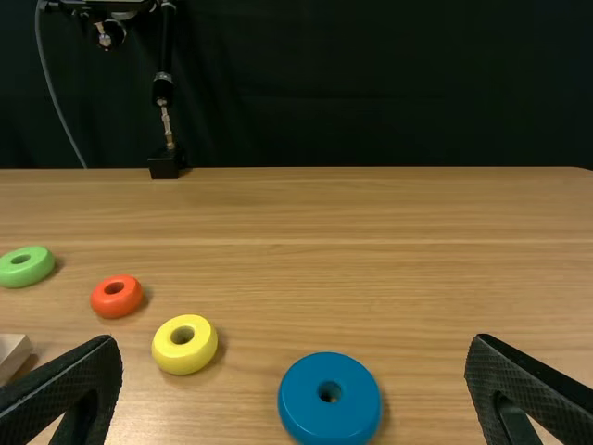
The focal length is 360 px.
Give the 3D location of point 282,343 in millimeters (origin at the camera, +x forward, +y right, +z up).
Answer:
(292, -7, -97)

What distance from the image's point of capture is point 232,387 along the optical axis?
0.26m

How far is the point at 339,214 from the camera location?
1.557 feet

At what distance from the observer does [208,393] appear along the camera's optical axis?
254mm

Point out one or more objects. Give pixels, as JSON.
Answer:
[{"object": "dark blue ring", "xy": [306, 408]}]

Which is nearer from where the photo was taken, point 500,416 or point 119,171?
point 500,416

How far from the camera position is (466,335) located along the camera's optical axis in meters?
0.29

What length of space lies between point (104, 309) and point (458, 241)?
1.227 ft

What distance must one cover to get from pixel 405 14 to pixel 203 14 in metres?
0.34

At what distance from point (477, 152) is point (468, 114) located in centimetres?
8.2

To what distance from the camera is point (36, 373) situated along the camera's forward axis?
7.1cm

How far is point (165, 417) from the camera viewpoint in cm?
23.9

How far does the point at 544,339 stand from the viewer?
0.29 m

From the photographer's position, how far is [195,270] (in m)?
0.38

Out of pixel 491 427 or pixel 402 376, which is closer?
pixel 491 427

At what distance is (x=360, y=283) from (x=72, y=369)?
303 millimetres

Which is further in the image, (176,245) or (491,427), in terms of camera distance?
(176,245)

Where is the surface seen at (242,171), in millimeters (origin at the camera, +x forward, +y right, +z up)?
(609, -81, 90)
